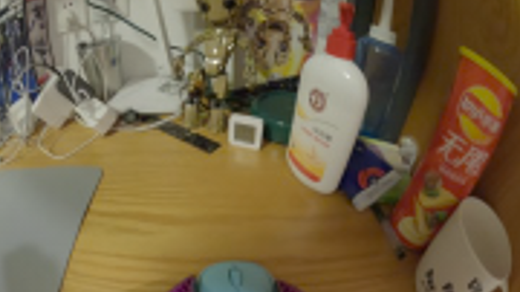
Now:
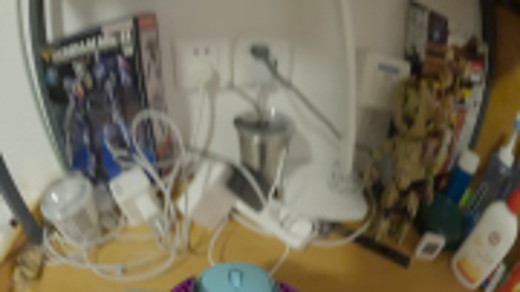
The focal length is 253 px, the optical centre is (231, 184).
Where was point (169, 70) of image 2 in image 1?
[51, 22]
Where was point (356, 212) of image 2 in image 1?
[172, 105]
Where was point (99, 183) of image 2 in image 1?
[9, 112]
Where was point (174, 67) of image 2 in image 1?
[54, 19]
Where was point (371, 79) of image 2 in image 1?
out of view
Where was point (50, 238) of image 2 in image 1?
out of view
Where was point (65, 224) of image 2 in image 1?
out of view
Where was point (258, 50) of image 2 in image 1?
out of view
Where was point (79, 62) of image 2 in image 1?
out of view
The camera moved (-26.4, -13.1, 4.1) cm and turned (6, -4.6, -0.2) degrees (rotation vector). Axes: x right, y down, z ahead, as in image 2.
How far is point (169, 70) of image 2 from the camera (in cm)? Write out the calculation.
Match in image 1: (51, 22)
Lens distortion: too large to triangulate
Depth ≈ 37.7 cm
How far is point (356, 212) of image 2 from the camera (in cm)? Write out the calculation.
Match in image 1: (172, 105)
Lens distortion: too large to triangulate
Depth ≈ 36.9 cm
